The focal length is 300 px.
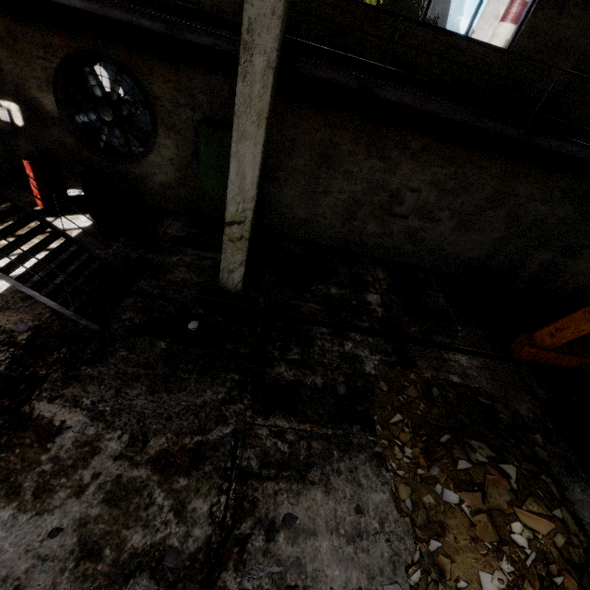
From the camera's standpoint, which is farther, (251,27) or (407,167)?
(407,167)

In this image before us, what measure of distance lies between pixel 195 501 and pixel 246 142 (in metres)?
4.66

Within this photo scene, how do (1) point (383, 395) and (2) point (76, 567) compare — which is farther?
(1) point (383, 395)

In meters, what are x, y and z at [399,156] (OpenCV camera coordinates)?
(2.52, -3.34, 7.10)

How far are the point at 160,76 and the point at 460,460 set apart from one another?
29.1 ft

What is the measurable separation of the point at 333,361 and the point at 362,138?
518 centimetres

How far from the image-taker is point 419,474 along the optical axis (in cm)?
405

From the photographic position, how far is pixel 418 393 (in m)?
5.21

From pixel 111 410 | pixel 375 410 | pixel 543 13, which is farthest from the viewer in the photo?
pixel 543 13

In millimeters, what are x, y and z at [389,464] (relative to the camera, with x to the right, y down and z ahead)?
(1321, 2365, 4125)

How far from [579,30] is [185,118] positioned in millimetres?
8060

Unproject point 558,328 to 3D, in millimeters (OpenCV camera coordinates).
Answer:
(5120, 655, 5738)

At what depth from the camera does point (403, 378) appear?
5.39 m

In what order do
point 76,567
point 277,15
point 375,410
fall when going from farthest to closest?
point 375,410 > point 277,15 > point 76,567

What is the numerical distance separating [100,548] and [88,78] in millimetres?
8335

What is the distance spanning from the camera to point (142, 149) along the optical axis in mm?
7945

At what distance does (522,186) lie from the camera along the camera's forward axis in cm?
745

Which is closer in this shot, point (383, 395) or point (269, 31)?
point (269, 31)

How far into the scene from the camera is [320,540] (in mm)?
3299

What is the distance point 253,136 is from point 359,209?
4.39 meters

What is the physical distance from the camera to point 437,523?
359cm

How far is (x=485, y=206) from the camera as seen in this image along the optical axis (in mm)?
7789

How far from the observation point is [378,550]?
335 centimetres
